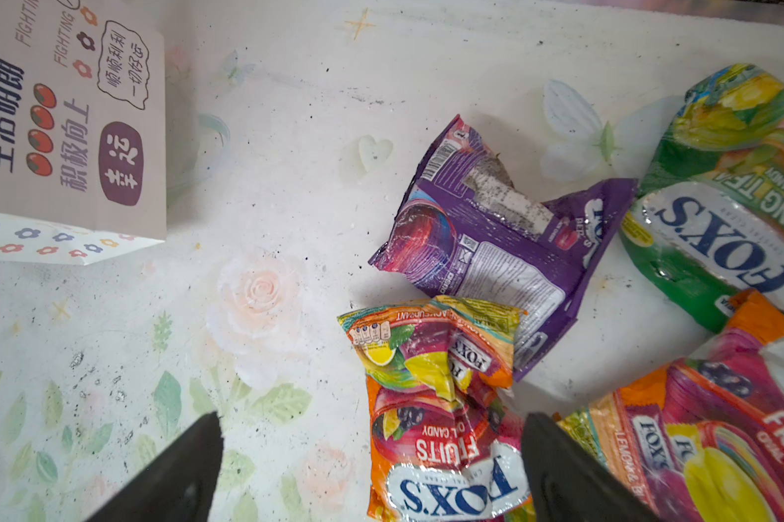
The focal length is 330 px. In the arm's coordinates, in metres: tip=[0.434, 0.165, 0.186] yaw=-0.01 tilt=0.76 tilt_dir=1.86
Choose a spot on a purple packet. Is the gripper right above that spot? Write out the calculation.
Purple packet: at (487, 236)
Where the gripper would land: (422, 375)
Offset right in the picture ≈ 0.047 m
Offset up in the picture ≈ 0.082 m
Picture right, in the arm's axes = (cos(yaw), sin(yaw)) = (cos(-0.01), sin(-0.01)) = (1.000, -0.010)
Picture up, in the arm's axes = (-sin(yaw), cos(yaw)) = (0.010, 1.000)
Move = offset right · picture right + offset up · picture up = 0.047 · (1.000, -0.010) + 0.082 · (0.010, 1.000) = (0.048, 0.082) m
Target = tip + move = (0.434, 0.165) + (0.048, 0.082) = (0.482, 0.247) m
Length of the move = √(0.048² + 0.082²) = 0.095 m
Lined up (within 0.02 m)? 0.095 ≥ 0.02, so no
